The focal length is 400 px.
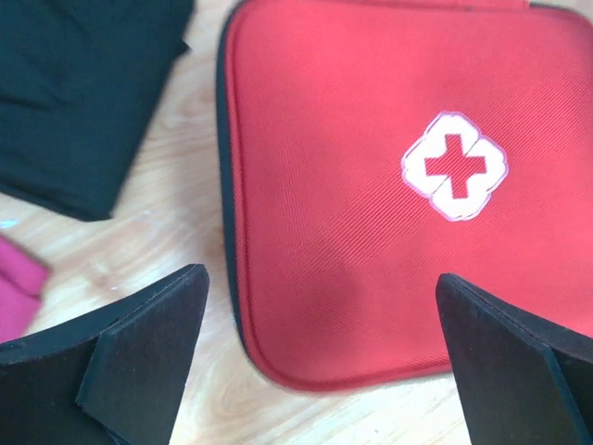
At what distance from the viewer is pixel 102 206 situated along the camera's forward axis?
286mm

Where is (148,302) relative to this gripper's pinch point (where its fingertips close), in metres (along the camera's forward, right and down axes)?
(-0.043, -0.047, 0.001)

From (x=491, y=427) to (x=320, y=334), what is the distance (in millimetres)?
119

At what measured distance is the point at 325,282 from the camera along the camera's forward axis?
21.2cm

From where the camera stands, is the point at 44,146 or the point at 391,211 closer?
the point at 391,211

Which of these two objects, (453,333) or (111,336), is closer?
(111,336)

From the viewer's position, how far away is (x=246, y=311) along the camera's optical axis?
20.7 cm

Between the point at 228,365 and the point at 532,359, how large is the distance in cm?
25.9

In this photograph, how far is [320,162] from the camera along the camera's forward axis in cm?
21.9

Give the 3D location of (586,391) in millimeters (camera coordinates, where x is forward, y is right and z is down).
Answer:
(61, 47, 27)

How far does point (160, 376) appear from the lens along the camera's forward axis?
110 mm

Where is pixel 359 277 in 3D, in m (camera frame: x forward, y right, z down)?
(0.214, 0.034, 0.030)

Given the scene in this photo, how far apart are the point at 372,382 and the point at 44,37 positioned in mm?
308

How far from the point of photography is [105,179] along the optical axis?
0.938 feet

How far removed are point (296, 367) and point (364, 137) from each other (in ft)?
0.425

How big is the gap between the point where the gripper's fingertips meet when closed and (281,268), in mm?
65

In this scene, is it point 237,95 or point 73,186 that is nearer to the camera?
point 237,95

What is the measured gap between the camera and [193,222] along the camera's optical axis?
30.8 centimetres

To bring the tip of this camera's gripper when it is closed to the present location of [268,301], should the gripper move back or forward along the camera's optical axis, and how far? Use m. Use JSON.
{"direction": "forward", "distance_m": 0.059}

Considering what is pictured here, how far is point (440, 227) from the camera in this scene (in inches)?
8.83

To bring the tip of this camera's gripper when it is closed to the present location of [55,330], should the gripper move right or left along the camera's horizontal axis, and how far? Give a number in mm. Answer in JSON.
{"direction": "left", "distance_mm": 61}

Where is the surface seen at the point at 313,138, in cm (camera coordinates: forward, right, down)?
(22.0, 1.0, -4.6)

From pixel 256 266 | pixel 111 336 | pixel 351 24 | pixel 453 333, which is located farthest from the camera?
pixel 351 24

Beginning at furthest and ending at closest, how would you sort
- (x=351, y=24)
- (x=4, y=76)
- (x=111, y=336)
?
1. (x=4, y=76)
2. (x=351, y=24)
3. (x=111, y=336)

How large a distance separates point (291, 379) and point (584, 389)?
16.1 cm

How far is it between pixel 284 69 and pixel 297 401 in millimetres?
239

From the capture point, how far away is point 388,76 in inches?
9.04
